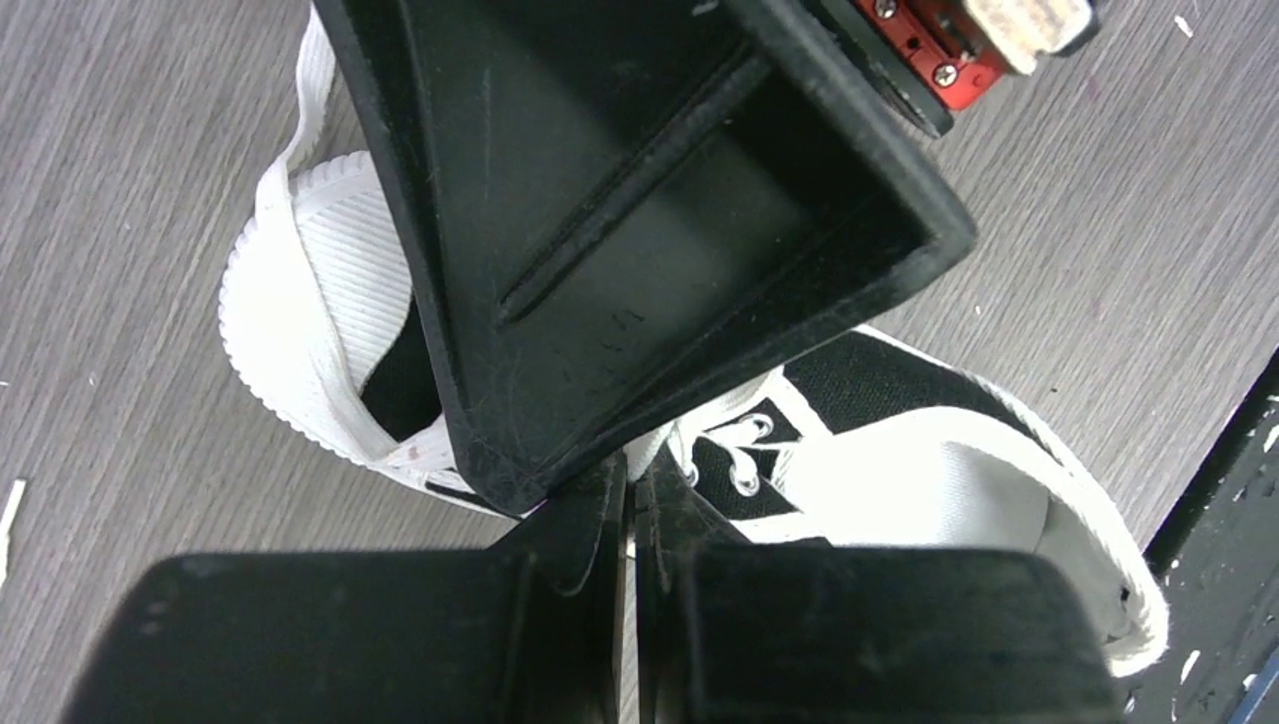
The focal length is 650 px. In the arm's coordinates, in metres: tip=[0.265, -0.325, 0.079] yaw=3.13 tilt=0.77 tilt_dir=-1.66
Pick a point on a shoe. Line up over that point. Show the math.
Shoe: at (872, 451)
Where the gripper would land: (614, 400)
Offset right in the picture: about 0.058 m
Offset up in the picture: about -0.003 m
Picture right, in the arm's axes = (cos(yaw), sin(yaw)) = (cos(3.13), sin(3.13)) = (-1.000, 0.012)
Picture up, in the arm's axes = (-sin(yaw), cos(yaw)) = (-0.012, -1.000)
Move = offset right * picture right + offset up * picture up = 0.058 * (-1.000, 0.012) + (-0.003) * (-0.012, -1.000) = (-0.058, 0.004) m
Target = tip + move = (0.265, -0.325) + (-0.058, 0.004) = (0.207, -0.321) m
Length of the move = sqrt((-0.058)^2 + 0.004^2) = 0.058 m
Lined up to begin with (within 0.02 m)? 0.058 >= 0.02, so no
